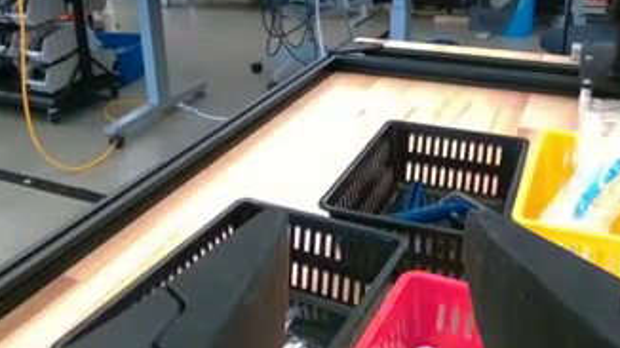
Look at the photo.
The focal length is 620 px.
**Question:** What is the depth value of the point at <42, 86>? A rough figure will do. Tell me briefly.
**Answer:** About 3.04 meters from the camera.

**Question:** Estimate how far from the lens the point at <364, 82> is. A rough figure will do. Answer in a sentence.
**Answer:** That's 0.77 meters.

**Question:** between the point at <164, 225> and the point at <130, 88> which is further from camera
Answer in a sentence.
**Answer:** The point at <130, 88> sits farther back.

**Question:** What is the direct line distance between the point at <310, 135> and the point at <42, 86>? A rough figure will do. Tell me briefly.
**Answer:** 2.78 meters

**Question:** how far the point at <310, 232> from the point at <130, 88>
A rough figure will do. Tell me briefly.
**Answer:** Estimated: 3.31 meters.

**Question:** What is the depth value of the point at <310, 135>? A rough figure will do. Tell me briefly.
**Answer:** Roughly 0.63 meters from the viewpoint.

